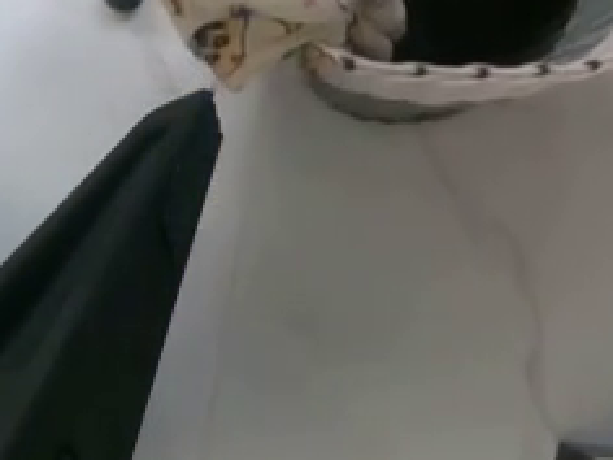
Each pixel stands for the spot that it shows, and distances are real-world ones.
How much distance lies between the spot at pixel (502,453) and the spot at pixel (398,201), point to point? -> Estimated: 32.0 cm.
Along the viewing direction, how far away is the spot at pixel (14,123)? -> Depth: 88.2 cm.
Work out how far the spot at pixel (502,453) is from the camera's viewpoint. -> 99.1 cm from the camera.
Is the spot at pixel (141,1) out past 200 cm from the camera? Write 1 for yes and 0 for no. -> 0
